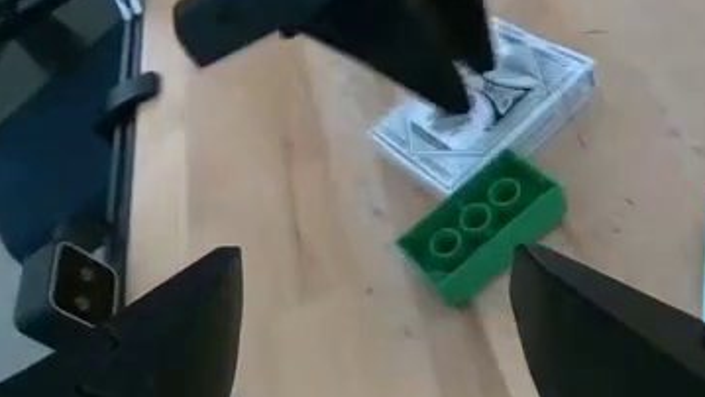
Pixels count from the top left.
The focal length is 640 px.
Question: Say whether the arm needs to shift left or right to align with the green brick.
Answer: right

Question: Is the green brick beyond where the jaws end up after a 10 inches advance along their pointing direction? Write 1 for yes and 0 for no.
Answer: 0

